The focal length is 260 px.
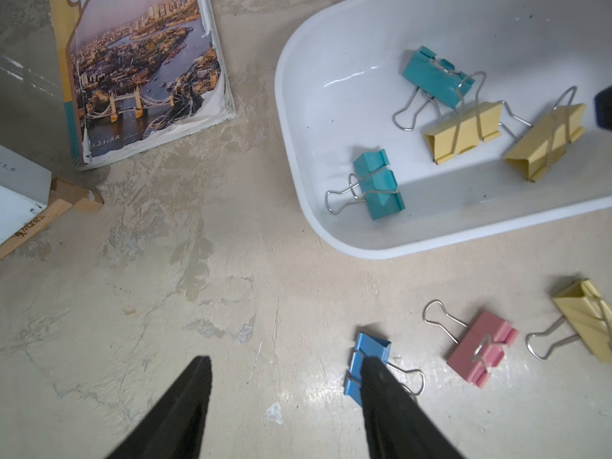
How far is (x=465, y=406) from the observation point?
0.702ft

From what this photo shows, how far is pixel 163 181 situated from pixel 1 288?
0.21 metres

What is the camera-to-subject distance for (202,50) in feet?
0.75

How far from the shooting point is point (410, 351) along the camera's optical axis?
219 millimetres

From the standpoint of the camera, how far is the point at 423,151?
0.713ft

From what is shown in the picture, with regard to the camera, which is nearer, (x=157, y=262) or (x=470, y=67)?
(x=470, y=67)

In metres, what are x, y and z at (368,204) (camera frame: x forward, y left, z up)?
(0.219, -0.050, 0.020)

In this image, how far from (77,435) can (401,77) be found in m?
0.43

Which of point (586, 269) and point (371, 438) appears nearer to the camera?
point (371, 438)

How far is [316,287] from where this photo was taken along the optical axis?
22.9 centimetres

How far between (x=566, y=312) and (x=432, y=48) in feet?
0.71

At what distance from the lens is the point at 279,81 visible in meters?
0.17

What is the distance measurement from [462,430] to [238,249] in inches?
8.91

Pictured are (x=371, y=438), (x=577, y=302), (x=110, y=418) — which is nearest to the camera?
(x=371, y=438)

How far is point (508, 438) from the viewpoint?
21.1 centimetres

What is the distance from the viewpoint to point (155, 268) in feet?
0.80

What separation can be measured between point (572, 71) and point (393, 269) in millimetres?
194

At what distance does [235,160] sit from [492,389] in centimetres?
27.7

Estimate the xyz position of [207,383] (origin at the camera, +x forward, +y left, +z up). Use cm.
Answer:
(9.0, 3.5, -5.1)

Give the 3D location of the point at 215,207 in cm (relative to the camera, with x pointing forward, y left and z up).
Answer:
(24.1, 8.7, 2.0)

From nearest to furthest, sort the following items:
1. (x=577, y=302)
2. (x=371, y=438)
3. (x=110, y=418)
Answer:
1. (x=371, y=438)
2. (x=577, y=302)
3. (x=110, y=418)

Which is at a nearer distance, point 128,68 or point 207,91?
point 207,91

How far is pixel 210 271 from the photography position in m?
0.24
